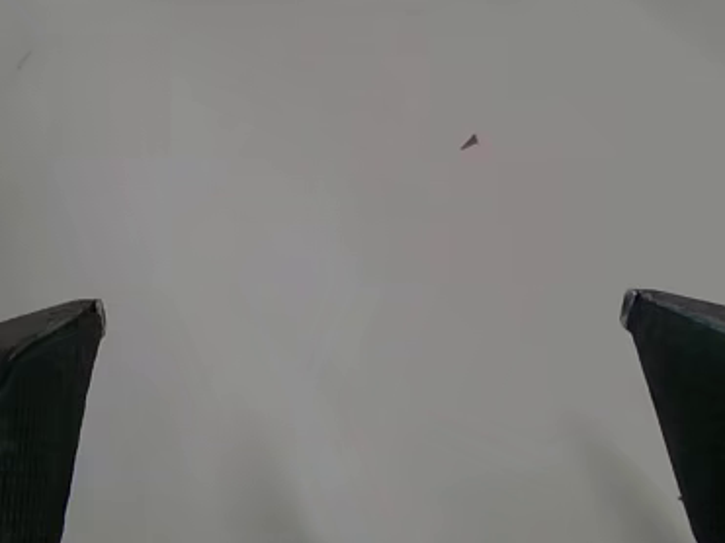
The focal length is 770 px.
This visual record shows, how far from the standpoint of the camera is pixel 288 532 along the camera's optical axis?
0.179 m

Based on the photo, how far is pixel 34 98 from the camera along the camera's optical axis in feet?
0.847

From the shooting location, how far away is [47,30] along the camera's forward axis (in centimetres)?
27.5

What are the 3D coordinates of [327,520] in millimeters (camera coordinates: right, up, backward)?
(-8, -58, -181)

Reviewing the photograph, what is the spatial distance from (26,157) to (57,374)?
0.614 feet

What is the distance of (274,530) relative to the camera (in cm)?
17.9

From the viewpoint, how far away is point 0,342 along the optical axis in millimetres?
76

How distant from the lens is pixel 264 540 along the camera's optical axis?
7.01 inches

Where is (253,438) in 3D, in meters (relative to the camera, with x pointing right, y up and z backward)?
(-0.027, -0.041, -0.191)

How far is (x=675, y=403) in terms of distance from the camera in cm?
9.4

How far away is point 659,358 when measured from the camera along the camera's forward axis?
0.323 feet

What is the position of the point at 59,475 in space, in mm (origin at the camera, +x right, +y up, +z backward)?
(-34, -23, -83)

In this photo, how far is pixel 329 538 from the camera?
0.178 m
